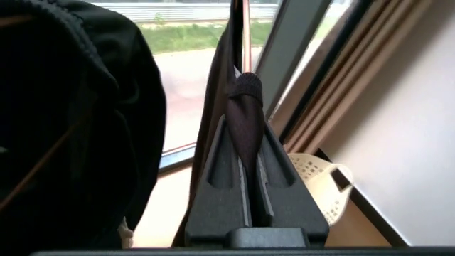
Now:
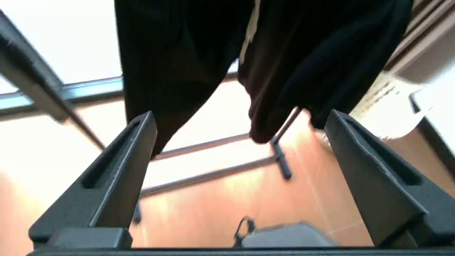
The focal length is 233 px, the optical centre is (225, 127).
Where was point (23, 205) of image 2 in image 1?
out of view
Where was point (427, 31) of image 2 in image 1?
[325, 120]
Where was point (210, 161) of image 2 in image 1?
out of view
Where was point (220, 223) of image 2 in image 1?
out of view
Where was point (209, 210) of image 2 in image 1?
out of view
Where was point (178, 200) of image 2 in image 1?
out of view
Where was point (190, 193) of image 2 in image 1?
out of view
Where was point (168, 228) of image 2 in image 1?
out of view
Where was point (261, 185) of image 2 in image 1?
out of view
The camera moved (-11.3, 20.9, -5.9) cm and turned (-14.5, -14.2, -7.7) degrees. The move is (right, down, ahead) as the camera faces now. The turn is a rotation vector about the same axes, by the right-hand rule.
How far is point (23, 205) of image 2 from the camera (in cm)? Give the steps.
Match in image 1: out of view, so can't triangulate
Estimated depth ≈ 104.1 cm
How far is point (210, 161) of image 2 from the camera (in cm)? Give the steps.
Match in image 1: out of view, so can't triangulate
Estimated depth ≈ 118.6 cm
